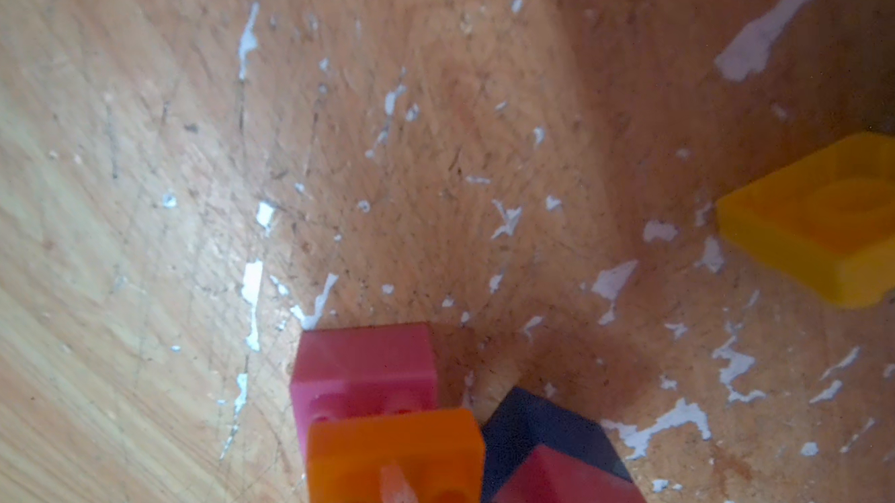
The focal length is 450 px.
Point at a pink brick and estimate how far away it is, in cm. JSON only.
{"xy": [364, 363], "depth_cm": 10.0}
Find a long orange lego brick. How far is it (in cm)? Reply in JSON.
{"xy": [394, 487], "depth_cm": 7.9}
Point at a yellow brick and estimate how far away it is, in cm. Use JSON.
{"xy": [875, 215], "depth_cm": 7.8}
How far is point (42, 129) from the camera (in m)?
0.089
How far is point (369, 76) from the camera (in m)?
0.088
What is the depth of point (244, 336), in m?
0.111
